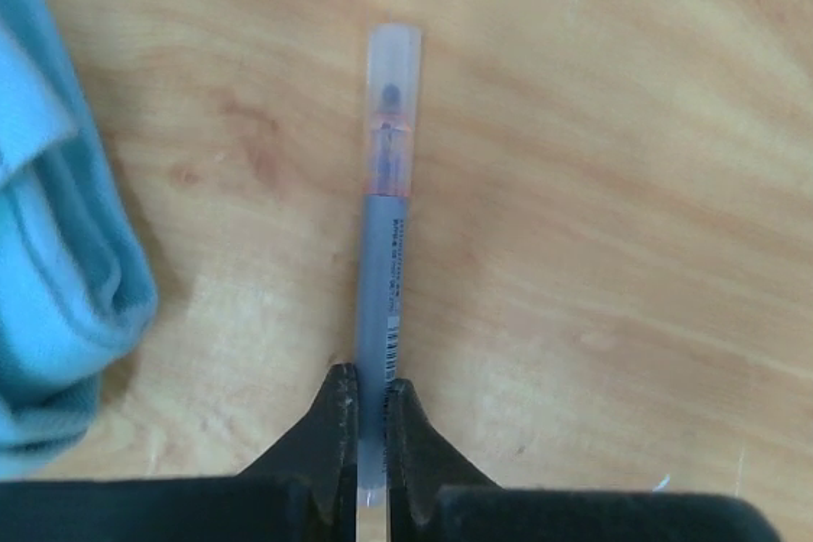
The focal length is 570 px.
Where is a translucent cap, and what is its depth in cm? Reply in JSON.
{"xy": [392, 74], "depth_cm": 13.4}
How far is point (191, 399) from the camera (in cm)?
15.4
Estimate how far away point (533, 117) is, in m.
0.14
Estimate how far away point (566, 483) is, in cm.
16.0
